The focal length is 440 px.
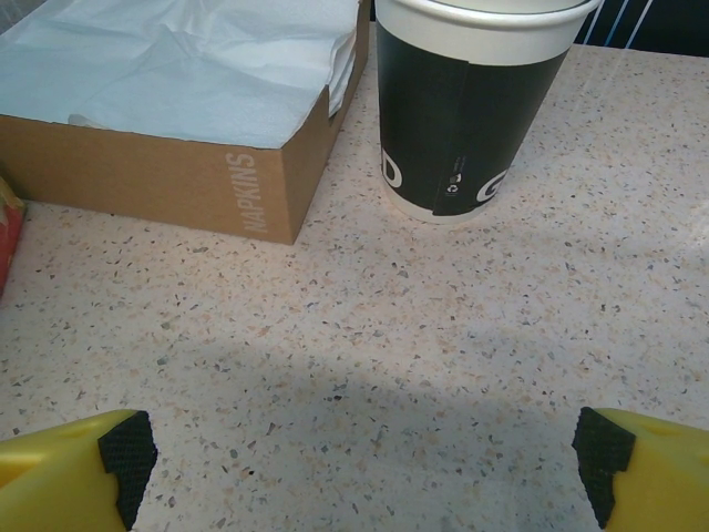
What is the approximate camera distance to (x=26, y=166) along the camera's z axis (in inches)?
8.39

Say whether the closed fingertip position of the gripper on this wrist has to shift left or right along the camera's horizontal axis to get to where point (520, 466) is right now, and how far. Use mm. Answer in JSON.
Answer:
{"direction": "right", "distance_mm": 59}

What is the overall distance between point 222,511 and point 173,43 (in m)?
0.251

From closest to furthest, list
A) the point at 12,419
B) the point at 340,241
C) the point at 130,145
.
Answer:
1. the point at 12,419
2. the point at 130,145
3. the point at 340,241

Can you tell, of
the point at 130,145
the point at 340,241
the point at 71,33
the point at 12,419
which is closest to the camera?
the point at 12,419

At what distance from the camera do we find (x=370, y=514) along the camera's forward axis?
0.147m

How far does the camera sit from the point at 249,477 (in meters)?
0.153

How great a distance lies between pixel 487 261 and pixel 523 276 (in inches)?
0.73

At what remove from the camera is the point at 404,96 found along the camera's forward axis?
0.181 m

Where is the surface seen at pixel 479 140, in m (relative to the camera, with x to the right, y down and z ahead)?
(0.053, -0.056, 0.185)

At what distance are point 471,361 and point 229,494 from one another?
10.6 centimetres

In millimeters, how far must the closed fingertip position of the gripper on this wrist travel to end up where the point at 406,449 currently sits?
77

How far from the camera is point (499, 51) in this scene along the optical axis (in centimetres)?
15.0

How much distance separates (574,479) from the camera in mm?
155

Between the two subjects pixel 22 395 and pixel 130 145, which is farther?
pixel 130 145

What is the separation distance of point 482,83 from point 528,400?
125 mm

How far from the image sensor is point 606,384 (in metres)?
0.178

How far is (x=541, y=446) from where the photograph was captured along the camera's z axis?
16.2cm

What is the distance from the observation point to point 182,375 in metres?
0.176

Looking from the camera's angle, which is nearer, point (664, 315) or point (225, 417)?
point (225, 417)

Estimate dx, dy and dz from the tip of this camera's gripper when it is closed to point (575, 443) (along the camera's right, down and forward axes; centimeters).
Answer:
(4.7, 0.4, 0.2)

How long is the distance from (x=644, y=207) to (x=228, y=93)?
9.38 inches

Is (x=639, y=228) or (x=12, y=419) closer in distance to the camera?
(x=12, y=419)

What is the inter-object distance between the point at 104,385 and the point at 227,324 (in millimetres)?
53

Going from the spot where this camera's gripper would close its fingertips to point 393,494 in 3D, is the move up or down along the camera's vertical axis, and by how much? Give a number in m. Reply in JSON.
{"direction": "down", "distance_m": 0.044}

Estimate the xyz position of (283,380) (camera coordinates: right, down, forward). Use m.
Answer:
(-0.030, 0.045, 0.176)

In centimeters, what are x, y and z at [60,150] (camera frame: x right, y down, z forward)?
(-13.7, -5.6, 19.9)
